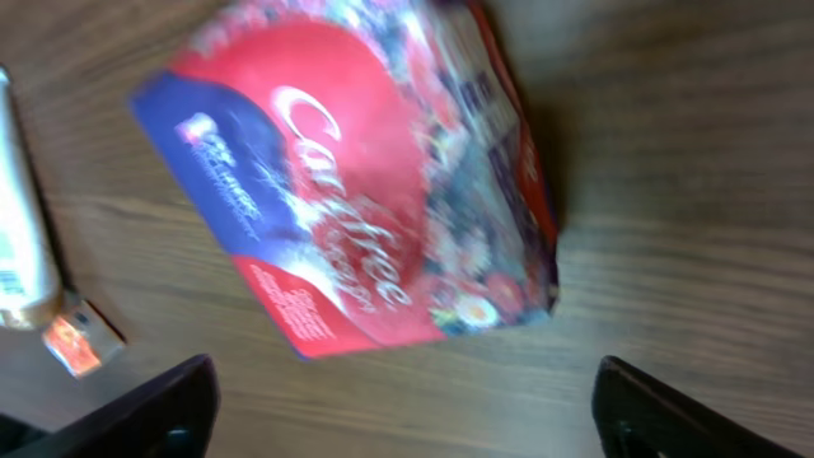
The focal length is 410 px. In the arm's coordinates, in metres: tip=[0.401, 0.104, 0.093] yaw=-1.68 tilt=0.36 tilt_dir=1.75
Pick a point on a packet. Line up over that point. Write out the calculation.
Packet: at (328, 112)
Where the gripper would land: (449, 277)
Error right in the picture ≈ -0.035 m
Error up in the picture ≈ 0.048 m
Picture right, in the arm's axes = (cos(yaw), sin(yaw)) = (cos(-1.68), sin(-1.68)) = (-0.109, -0.994)
Picture up, in the arm's axes = (-sin(yaw), cos(yaw)) = (0.994, -0.109)
Move = error right × picture right + error up × picture up = -0.035 × (-0.109, -0.994) + 0.048 × (0.994, -0.109) = (0.052, 0.030) m
New position = tip + move = (0.401, 0.104) + (0.052, 0.030) = (0.453, 0.134) m
Distance to move = √(0.052² + 0.030²) = 0.060 m
Lined up before moving (within 0.02 m)? 0.060 ≥ 0.02, so no
